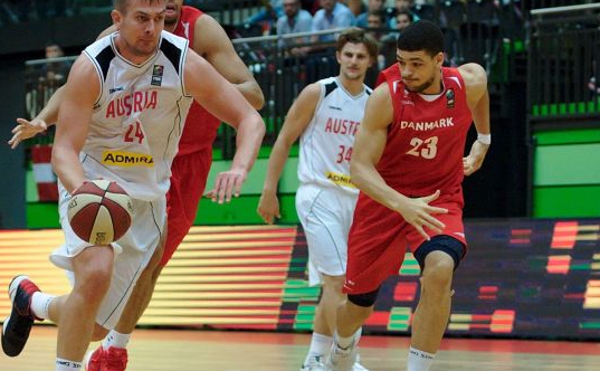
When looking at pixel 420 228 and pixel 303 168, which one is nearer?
pixel 420 228

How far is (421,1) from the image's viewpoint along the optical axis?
1765 centimetres

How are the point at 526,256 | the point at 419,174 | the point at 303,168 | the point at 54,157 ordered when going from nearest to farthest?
the point at 54,157 → the point at 419,174 → the point at 303,168 → the point at 526,256

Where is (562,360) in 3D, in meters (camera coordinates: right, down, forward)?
(2.06, 1.38, 10.85)

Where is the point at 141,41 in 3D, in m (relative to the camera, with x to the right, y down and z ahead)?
(-0.74, -0.67, 6.44)

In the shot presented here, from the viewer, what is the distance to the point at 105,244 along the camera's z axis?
609cm

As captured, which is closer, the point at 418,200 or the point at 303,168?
the point at 418,200

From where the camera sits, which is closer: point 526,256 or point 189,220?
point 189,220

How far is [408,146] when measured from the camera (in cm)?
745

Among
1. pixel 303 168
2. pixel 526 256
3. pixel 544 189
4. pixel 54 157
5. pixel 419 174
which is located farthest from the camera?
pixel 544 189

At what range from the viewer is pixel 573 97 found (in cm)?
1603

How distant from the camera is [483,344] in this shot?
1269cm

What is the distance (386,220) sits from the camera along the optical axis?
25.1ft

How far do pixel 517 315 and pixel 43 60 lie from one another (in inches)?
411

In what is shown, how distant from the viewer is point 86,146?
6.80 metres

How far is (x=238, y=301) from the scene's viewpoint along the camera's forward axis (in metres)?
15.2

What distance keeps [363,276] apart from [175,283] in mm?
8172

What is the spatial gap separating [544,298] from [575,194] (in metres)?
2.84

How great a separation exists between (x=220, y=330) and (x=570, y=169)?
4378mm

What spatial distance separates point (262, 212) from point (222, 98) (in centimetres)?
293

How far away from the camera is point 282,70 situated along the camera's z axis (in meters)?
17.9

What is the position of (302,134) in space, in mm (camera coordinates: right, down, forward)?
(16, -365, 9895)

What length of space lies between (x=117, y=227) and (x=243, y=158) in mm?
713
